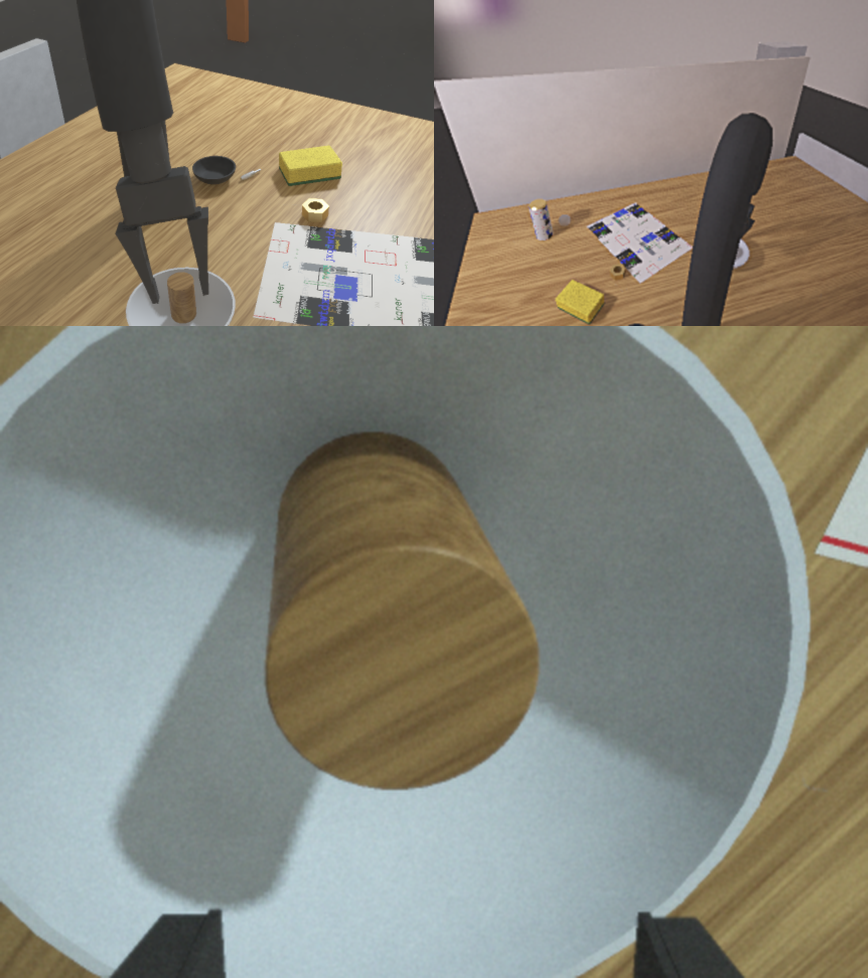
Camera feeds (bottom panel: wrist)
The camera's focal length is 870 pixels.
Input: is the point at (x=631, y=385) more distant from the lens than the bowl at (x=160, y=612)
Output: No.
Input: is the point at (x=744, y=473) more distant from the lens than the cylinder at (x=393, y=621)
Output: Yes.
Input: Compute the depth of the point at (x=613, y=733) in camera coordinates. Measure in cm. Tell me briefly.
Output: From the lens, the point at (x=613, y=733) is about 18 cm away.
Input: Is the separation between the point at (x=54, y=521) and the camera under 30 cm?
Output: Yes.
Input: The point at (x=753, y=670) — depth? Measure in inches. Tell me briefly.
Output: From where the picture was taken, the point at (x=753, y=670) is about 6 in away.
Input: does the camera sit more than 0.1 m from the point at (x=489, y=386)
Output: Yes.
